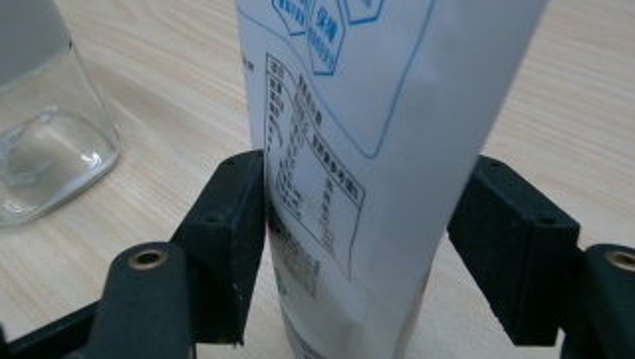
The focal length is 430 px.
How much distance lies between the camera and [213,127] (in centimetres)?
23.8

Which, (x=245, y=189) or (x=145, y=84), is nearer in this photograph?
(x=245, y=189)

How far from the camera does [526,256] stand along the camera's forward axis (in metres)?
0.072

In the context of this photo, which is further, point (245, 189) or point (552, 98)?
point (552, 98)

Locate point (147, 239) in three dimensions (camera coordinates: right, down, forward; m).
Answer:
(-0.075, 0.026, 0.192)

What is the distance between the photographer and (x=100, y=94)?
0.852ft

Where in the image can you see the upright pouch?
(368, 68)

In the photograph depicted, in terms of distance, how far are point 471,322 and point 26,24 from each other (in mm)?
198

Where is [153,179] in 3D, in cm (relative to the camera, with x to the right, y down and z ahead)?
(-8.1, 0.0, 21.4)

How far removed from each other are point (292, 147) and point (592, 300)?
0.187 ft

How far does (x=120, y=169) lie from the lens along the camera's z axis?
21.9 cm

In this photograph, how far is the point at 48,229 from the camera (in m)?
0.196

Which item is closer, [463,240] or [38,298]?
[463,240]

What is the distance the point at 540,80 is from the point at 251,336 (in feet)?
0.748

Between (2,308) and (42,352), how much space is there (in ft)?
0.461

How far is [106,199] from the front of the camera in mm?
207

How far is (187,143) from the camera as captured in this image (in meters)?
0.231

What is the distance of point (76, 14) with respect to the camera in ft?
1.058
